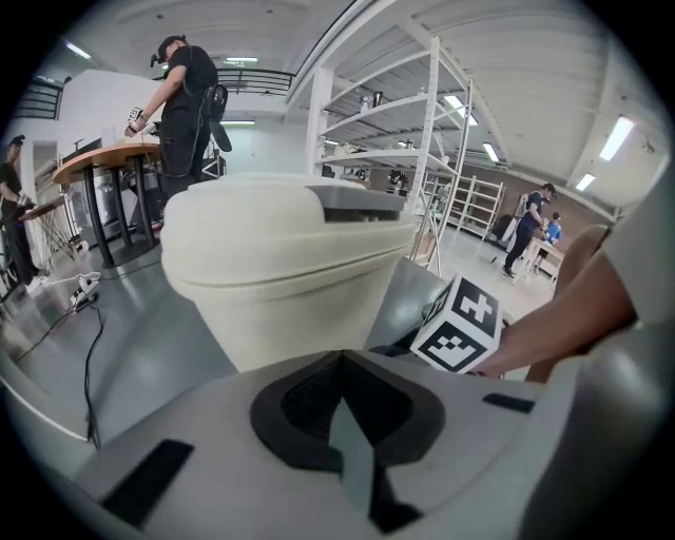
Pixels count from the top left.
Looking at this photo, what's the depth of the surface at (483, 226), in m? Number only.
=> 4.14
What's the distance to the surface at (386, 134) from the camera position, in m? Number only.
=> 1.61
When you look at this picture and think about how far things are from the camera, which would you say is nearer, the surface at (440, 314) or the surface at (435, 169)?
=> surface at (440, 314)
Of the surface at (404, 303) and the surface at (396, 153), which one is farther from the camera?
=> surface at (396, 153)
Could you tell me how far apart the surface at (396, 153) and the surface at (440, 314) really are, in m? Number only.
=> 1.30
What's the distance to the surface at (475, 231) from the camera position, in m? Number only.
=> 4.35
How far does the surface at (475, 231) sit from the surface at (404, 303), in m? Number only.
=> 5.94
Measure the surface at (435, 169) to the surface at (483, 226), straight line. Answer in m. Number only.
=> 4.96
